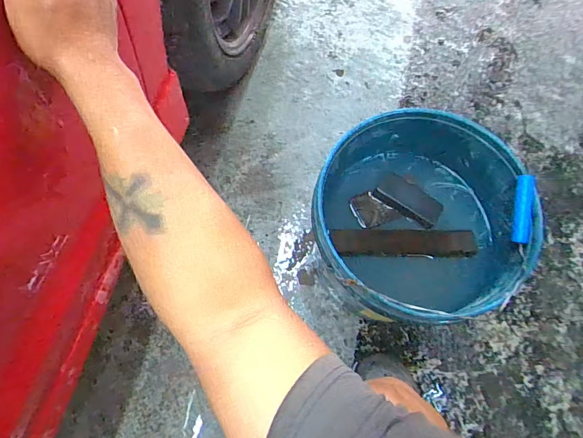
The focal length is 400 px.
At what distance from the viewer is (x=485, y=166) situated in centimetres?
64.4

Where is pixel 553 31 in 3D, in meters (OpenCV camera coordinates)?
(0.789, -0.566, 1.208)

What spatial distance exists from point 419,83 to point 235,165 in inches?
20.72

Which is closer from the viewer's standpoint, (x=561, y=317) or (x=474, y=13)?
(x=561, y=317)

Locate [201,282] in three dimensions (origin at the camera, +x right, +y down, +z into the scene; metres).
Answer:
(-0.072, 0.050, 0.318)

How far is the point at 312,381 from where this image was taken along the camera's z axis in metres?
0.272

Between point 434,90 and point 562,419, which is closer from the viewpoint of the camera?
point 562,419

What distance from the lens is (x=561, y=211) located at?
927mm

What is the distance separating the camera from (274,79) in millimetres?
1011

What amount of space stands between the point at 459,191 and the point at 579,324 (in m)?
0.464

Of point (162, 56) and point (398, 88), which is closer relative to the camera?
point (162, 56)

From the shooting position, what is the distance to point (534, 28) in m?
1.203

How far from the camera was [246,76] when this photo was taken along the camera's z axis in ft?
3.259

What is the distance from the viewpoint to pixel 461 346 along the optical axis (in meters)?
0.823

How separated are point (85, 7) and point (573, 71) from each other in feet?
4.433

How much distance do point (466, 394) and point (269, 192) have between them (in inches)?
22.89

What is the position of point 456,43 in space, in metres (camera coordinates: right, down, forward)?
(0.457, -0.486, 1.108)

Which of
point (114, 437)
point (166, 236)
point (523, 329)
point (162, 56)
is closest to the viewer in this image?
point (166, 236)

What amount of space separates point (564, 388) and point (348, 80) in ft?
2.735

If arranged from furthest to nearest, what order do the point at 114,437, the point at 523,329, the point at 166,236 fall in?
the point at 523,329 > the point at 114,437 > the point at 166,236

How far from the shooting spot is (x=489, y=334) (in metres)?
0.840

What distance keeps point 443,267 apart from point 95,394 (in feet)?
2.270

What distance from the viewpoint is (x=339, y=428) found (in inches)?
9.76
